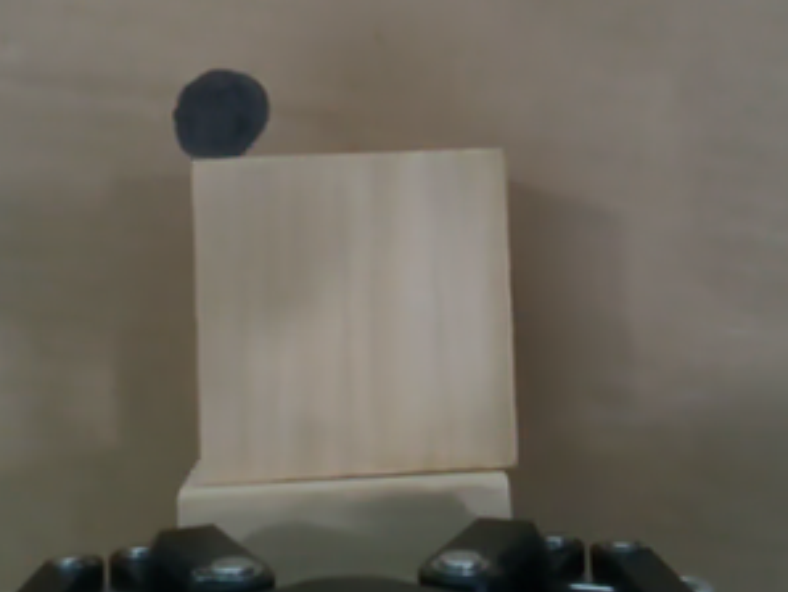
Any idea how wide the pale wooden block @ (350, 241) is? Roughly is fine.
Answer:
5 centimeters
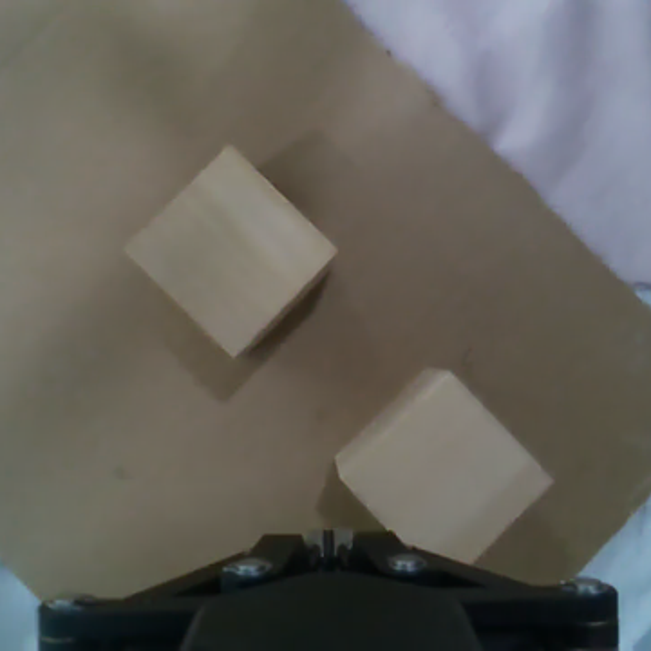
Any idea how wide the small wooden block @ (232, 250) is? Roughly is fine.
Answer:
6 centimeters
